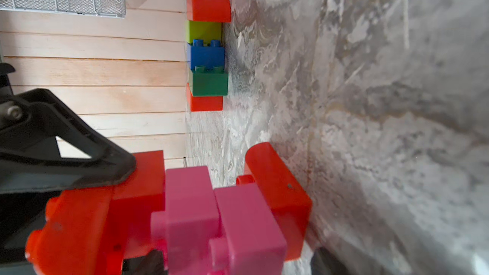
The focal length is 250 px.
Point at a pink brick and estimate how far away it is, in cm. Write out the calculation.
Pixel: (247, 257)
Edge pixels: (210, 248), (285, 253)
Size in pixels = √((285 − 210)² + (253 − 248)²) = 75 px
Real size ≈ 2.5 cm
Distance from the camera = focal length × real size ÷ size in pixels = 250 × 2.5 ÷ 75 = 8.3 cm
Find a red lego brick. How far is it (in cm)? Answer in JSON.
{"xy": [207, 8], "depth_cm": 20.8}
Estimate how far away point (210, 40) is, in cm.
24.4
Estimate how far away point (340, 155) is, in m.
0.09
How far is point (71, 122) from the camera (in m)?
0.13
